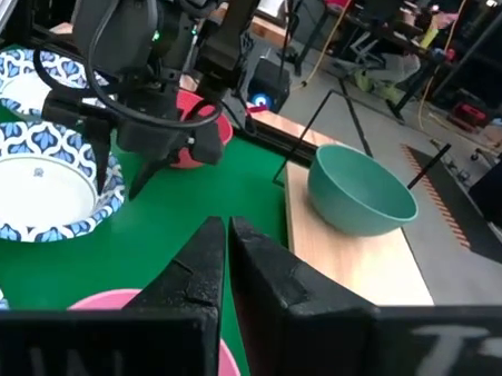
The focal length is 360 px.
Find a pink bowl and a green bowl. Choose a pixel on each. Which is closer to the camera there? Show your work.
Pink bowl: pixel (109, 299), depth: about 26.7 cm
Green bowl: pixel (345, 194), depth: about 43.0 cm
Depths: 26.7 < 43.0
Closer to the camera: pink bowl
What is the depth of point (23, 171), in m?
0.421
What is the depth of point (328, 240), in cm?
46.8
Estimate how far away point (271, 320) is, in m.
0.069
